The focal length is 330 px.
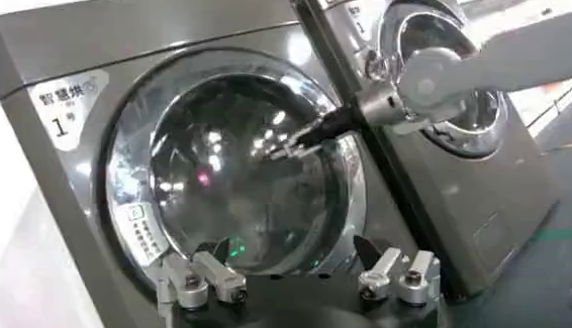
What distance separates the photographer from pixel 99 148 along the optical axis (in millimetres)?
563

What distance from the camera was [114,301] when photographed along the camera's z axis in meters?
0.524

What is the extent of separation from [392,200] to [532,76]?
431 mm

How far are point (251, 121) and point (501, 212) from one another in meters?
0.722

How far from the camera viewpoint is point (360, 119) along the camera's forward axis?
52.8 centimetres

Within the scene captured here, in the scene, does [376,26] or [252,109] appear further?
[376,26]

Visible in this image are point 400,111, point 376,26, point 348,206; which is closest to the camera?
point 400,111

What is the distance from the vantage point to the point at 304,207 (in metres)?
0.725

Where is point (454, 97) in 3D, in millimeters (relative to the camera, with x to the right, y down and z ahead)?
(239, -95, 478)

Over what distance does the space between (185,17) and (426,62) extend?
0.505m

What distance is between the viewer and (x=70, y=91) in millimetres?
567

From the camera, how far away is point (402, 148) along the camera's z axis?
84.5cm

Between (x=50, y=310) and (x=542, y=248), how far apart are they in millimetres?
1503

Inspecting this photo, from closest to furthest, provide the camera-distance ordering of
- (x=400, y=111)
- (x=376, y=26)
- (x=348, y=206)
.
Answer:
1. (x=400, y=111)
2. (x=348, y=206)
3. (x=376, y=26)

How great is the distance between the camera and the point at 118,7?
2.131 feet

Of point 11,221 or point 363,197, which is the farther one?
point 11,221

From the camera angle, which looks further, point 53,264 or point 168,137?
point 53,264

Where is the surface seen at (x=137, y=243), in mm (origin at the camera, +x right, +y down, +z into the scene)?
(-242, 131, 538)

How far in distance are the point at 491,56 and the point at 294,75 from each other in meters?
0.405

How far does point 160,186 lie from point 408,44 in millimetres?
906

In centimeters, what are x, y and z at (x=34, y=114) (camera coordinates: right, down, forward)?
(-41.7, -8.2, 54.2)

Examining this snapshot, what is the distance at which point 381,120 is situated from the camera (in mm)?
525

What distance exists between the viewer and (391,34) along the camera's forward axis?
103.3 centimetres
